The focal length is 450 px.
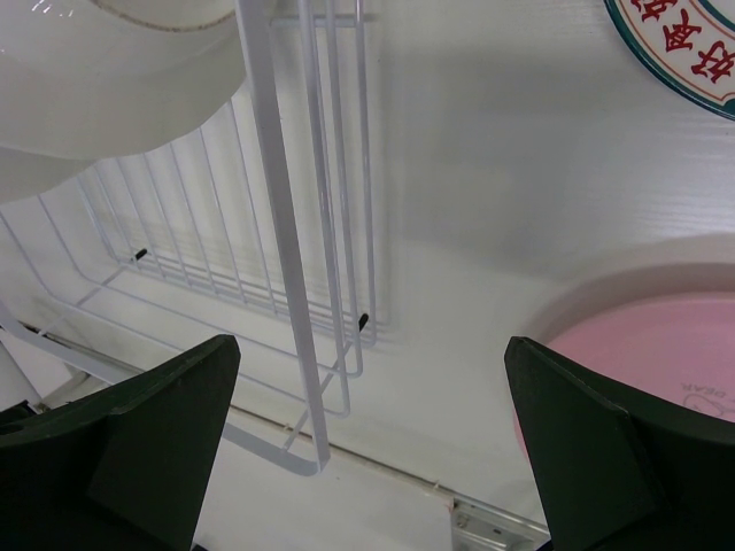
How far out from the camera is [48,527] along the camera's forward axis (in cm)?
6.5

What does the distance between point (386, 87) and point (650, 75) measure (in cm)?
11.7

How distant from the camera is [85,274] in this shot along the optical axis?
500 mm

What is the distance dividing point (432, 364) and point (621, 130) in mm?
191

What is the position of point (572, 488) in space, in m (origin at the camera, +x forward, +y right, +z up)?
(0.100, 0.044, -0.046)

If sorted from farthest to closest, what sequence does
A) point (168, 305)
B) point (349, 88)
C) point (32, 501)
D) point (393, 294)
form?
point (168, 305) → point (393, 294) → point (349, 88) → point (32, 501)

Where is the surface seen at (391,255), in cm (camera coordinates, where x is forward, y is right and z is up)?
(28.5, 0.9, 1.6)

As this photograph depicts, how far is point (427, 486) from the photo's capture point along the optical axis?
406 mm

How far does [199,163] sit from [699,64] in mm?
291

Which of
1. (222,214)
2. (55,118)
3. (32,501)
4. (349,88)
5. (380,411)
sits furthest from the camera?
(380,411)

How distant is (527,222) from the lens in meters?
0.232

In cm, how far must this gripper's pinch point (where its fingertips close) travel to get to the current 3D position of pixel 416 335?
16.8

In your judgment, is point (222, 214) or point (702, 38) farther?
point (222, 214)

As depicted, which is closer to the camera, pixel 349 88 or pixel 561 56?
pixel 561 56

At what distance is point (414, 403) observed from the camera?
13.92 inches

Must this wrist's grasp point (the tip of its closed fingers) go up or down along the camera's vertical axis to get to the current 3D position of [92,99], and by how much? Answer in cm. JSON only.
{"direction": "up", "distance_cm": 8.3}

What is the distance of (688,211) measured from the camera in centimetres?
19.5

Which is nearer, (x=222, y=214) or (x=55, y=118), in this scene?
(x=55, y=118)

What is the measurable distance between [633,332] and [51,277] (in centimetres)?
62.2

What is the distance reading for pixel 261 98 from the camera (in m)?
0.131

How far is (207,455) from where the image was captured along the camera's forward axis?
0.406 ft

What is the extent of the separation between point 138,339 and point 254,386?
0.575 feet

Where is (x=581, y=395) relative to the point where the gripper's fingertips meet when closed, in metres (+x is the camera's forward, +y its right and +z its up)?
(-0.054, 0.046, -0.003)

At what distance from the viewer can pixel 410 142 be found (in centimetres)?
23.8

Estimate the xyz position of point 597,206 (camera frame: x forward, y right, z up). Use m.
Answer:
(0.211, 0.104, 0.035)

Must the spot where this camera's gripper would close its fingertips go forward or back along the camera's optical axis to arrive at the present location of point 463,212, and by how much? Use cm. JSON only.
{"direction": "forward", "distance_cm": 9.7}

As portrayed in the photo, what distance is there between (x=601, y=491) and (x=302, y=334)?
0.418 feet
